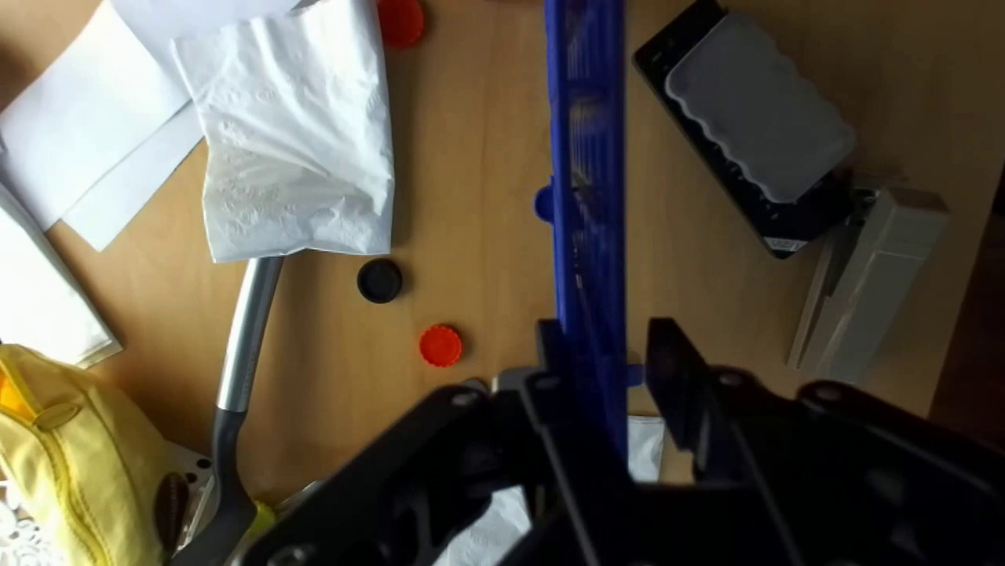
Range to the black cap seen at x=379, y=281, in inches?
about 15.5 inches
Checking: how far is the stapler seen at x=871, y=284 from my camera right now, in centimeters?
about 33.7 centimeters
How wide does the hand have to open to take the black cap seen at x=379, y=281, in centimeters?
about 3.3 centimeters
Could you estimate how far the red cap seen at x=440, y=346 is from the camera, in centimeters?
about 40.7 centimeters
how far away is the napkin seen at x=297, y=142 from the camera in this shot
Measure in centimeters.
about 37.4 centimeters
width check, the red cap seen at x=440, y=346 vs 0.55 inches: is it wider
yes
